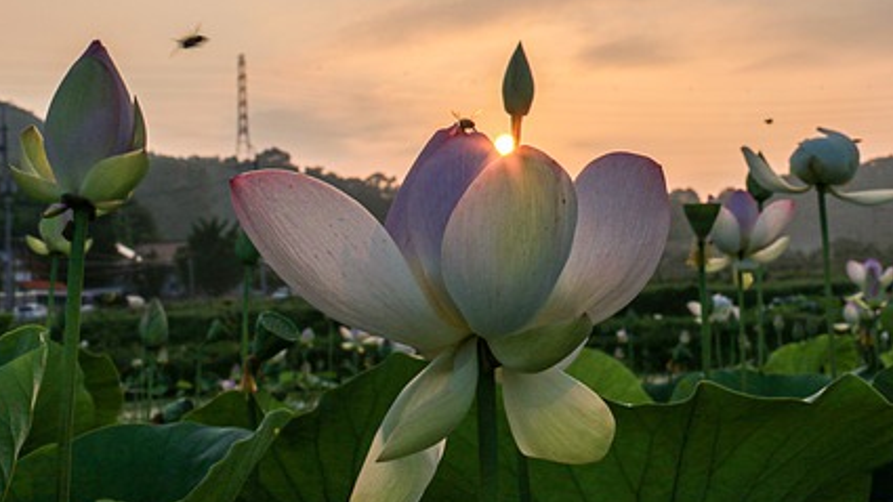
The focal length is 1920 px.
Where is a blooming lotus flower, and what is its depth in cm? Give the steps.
Position in the image: (467, 290)
Edges: (324, 311), (665, 244)
Span in pixels = √((665 - 324)² + (311 - 244)²) = 348 px
Actual span ≈ 18.1 cm
Distance from the camera = focal length × actual span / span in pixels = 1920 × 18.1 / 348 = 99.9 cm
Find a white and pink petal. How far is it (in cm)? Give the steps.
Position in the image: (337, 257)
Edges: (236, 177), (448, 345)
Span in pixels = √((448 - 236)² + (345 - 177)²) = 270 px
Actual span ≈ 14.1 cm
Distance from the camera = focal length × actual span / span in pixels = 1920 × 14.1 / 270 = 100.3 cm
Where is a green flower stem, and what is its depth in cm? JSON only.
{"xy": [72, 360], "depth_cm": 109.7}
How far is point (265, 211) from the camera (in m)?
0.999
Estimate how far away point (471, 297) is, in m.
0.988
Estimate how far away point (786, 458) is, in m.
1.303
